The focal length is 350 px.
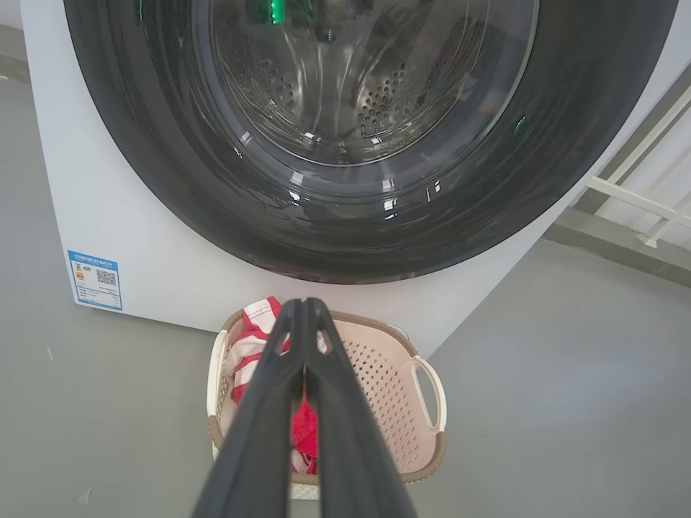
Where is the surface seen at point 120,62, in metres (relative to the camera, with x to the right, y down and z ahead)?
(-0.190, -0.168, 0.271)

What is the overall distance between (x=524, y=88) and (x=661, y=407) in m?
0.926

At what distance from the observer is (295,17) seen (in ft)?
1.065

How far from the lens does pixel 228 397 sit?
0.425m

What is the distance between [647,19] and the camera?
0.278 meters

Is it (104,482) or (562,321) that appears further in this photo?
(562,321)

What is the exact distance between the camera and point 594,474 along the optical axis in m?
0.662

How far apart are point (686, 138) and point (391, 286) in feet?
4.531

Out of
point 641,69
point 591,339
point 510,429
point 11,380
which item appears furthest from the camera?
point 591,339

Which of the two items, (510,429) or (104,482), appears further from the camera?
(510,429)

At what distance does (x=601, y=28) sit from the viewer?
11.34 inches

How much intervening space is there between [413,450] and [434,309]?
0.190 m

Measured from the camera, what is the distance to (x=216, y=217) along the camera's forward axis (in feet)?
1.218

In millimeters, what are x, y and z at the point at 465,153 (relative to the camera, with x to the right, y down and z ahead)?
(122, -109, 376)

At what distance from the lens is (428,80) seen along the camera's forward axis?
1.183ft

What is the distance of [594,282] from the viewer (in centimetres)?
125.8

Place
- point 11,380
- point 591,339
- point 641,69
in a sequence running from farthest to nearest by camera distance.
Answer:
1. point 591,339
2. point 11,380
3. point 641,69

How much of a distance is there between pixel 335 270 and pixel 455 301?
0.668 ft

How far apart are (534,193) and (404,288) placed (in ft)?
0.671

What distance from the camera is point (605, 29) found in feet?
0.943

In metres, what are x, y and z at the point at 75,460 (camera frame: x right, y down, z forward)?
(-0.323, 0.245, 0.388)

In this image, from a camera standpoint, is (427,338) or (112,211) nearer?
(112,211)

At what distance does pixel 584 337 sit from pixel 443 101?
0.883 m
